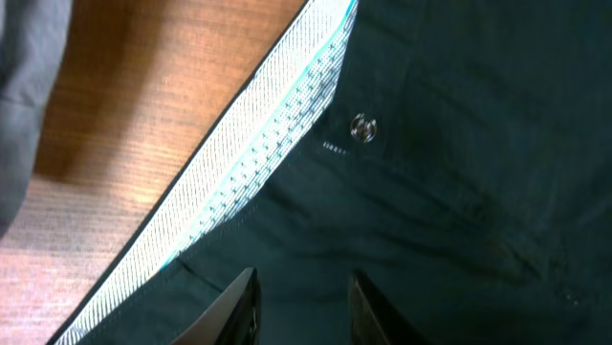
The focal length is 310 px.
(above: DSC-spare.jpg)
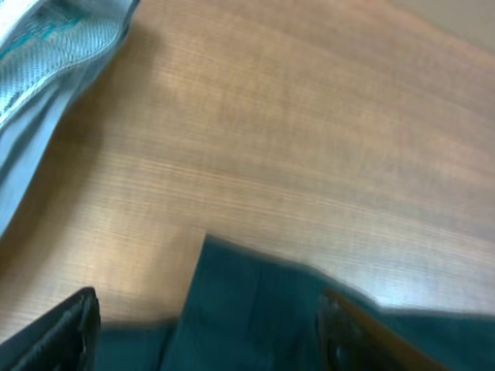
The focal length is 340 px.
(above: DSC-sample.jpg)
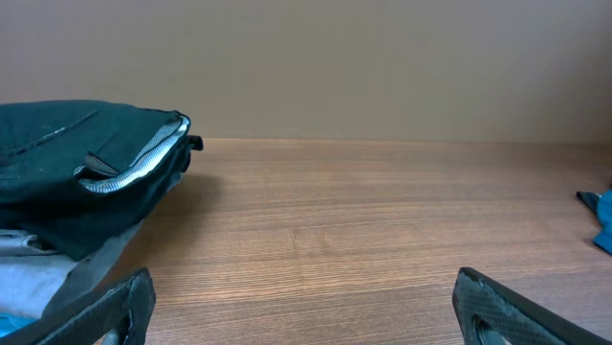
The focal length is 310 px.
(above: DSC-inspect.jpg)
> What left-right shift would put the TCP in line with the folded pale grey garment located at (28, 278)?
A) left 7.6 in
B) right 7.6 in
A)
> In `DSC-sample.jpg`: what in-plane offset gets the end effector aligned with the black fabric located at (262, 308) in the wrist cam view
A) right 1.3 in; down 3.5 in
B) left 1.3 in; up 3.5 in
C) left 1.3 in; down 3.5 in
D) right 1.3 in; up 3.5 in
A)
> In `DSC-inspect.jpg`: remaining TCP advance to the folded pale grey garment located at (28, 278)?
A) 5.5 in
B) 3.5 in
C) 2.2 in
B)
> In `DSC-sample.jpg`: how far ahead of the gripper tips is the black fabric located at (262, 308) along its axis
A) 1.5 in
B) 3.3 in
B)
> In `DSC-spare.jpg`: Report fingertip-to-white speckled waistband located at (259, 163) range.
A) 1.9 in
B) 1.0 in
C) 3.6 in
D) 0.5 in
C)
